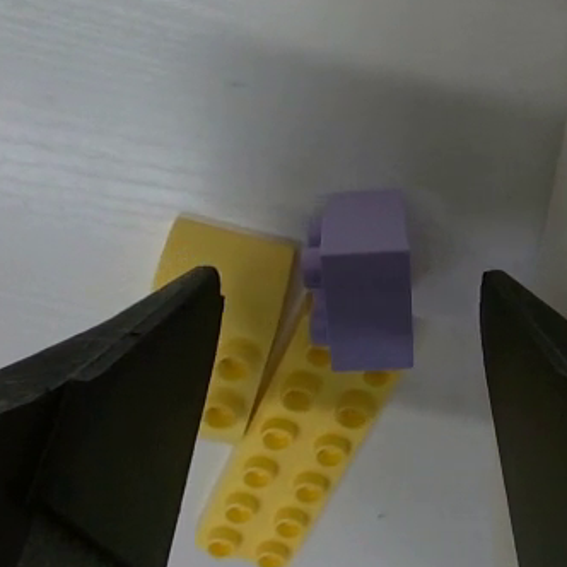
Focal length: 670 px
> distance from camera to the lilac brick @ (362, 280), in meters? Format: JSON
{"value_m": 0.143}
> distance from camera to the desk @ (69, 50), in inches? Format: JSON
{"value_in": 6.0}
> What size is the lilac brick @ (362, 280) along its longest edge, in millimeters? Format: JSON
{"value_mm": 42}
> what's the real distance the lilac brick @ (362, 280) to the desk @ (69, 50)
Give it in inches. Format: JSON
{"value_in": 3.3}
